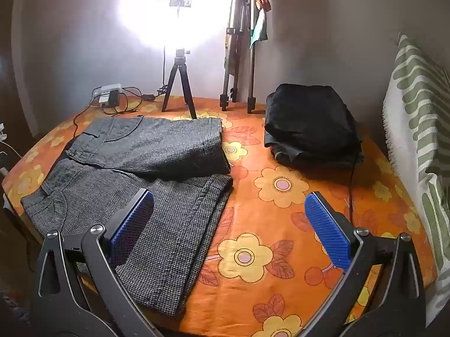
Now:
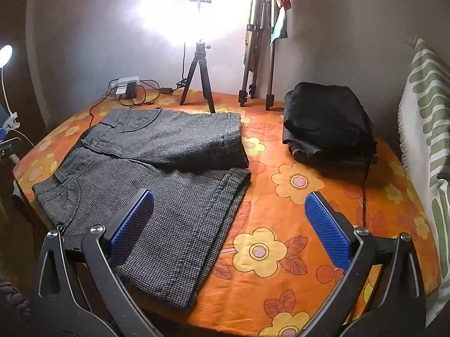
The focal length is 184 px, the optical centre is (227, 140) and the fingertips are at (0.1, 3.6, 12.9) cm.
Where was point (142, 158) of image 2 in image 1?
[124, 168]
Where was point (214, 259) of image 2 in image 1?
[199, 267]
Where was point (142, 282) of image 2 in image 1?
[131, 291]
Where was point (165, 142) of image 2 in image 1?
[147, 150]
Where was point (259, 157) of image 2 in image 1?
[241, 162]
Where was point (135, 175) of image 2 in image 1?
[118, 185]
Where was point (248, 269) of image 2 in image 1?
[234, 275]
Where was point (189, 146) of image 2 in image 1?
[170, 154]
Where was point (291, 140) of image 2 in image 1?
[273, 143]
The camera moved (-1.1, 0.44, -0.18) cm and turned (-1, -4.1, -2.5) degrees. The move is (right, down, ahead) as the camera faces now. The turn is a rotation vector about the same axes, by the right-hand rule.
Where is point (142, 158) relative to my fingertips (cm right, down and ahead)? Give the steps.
Match in image 1: (124, 168)
Lens distortion: too large to triangulate
Depth by eye ~ 31.5 cm
Right of the camera ~ -15.8 cm
Down from the camera ~ 3.3 cm
From the fingertips = (right, down, depth) - fingertips = (-15.8, 3.3, 31.5) - (0.1, 3.6, 12.9) = (-15.9, -0.3, 18.6) cm
Between the fingers? no
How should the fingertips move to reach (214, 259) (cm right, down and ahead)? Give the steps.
Match in image 1: (199, 267)
Lens distortion: too large to triangulate
Depth by eye ~ 19.2 cm
Right of the camera ~ -1.7 cm
Down from the camera ~ 14.7 cm
From the fingertips = (right, down, depth) - fingertips = (-1.7, 14.7, 19.2) - (0.1, 3.6, 12.9) = (-1.8, 11.1, 6.3) cm
Between the fingers? no
